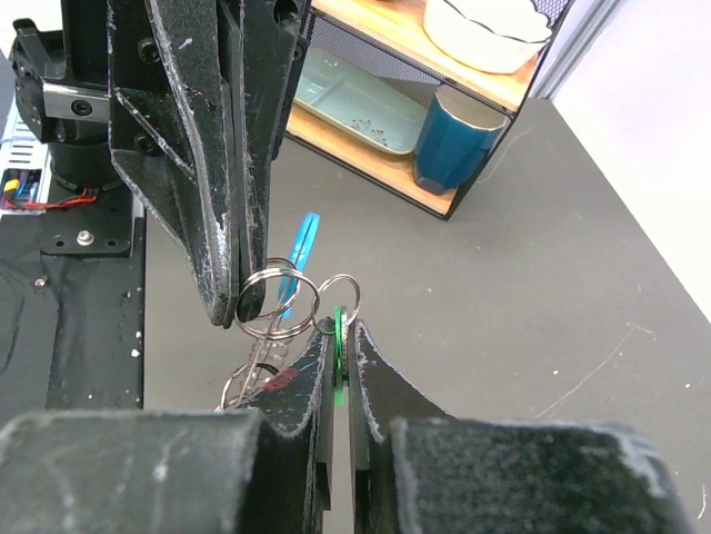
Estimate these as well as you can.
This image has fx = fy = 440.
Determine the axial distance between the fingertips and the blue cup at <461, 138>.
I'd say 32.8 cm.
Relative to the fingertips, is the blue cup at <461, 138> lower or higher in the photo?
The blue cup at <461, 138> is higher in the photo.
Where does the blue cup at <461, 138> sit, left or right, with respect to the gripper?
Easy: right.
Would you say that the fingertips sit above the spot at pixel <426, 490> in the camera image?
Yes.
